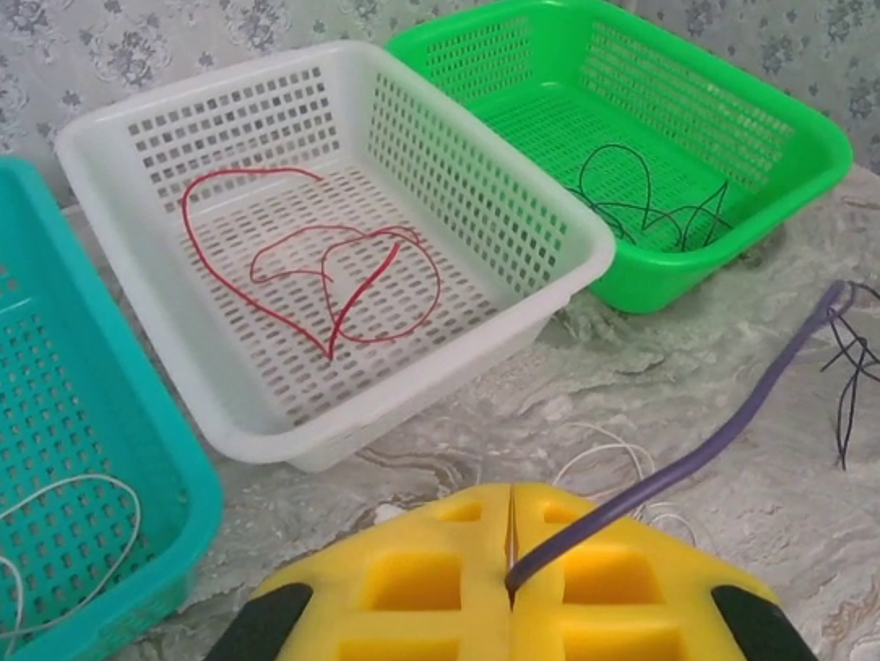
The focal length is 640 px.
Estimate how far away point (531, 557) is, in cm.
6.8
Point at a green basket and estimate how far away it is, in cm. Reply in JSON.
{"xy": [690, 153], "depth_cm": 62.6}
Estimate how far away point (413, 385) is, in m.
0.324
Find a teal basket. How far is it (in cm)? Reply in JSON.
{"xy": [73, 400], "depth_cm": 42.4}
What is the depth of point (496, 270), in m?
0.496
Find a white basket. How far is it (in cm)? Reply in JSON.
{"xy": [340, 109], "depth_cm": 58.3}
